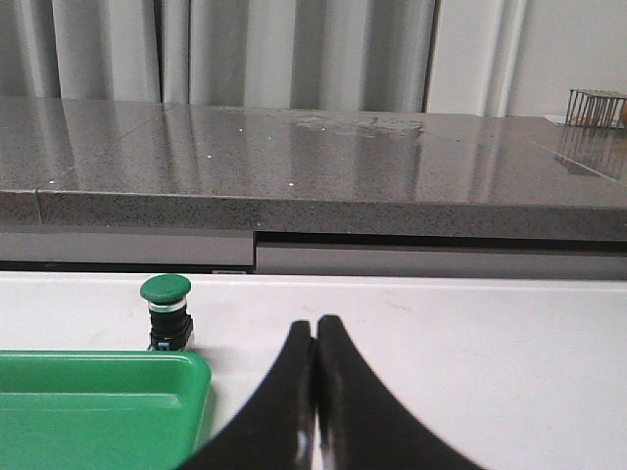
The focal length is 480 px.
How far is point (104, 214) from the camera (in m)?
0.524
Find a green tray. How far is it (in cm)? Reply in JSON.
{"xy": [79, 410], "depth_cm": 36.5}
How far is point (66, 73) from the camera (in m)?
1.053
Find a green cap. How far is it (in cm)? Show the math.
Location: (164, 288)
Opposite edges: (141, 288), (190, 288)
Size in pixels = 190 - 141 = 49 px
Real size ≈ 3.8 cm
Distance = focal length · real size / size in pixels = 480 · 3.8 / 49 = 37.2 cm
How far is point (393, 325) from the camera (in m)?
0.484
